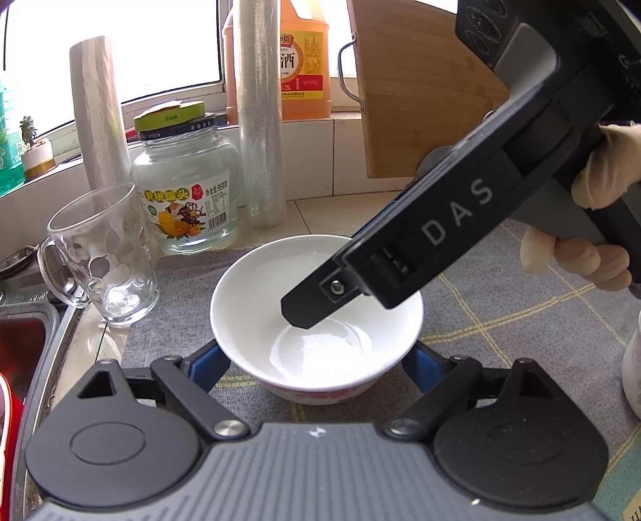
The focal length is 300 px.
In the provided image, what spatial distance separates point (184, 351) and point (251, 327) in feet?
0.211

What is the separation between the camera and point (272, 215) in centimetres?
33.3

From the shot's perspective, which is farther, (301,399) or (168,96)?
(168,96)

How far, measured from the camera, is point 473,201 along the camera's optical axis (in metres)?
0.057

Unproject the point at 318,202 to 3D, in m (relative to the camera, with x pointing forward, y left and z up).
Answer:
(0.392, -0.002, 0.089)

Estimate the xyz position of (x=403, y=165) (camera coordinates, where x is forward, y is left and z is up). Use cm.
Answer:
(31.5, -9.8, 11.8)

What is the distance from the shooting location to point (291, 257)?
191 mm

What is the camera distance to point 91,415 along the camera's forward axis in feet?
0.167

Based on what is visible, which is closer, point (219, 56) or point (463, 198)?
point (463, 198)

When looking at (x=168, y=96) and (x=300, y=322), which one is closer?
(x=300, y=322)

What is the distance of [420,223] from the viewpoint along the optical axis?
62 millimetres

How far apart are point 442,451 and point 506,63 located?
155mm

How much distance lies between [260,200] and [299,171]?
3.42 inches

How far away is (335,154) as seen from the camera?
1.234ft

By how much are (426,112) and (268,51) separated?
0.632ft

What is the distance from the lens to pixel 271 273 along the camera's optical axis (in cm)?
18.5

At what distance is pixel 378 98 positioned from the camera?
0.286m

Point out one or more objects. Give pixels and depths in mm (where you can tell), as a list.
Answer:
- white bowl [248,313]: 166 mm
- grey checked mat [501,321]: 208 mm
- white vessel [633,373]
- glass mug [104,257]
- glass jar [184,192]
- wooden cutting board [421,88]: 294 mm
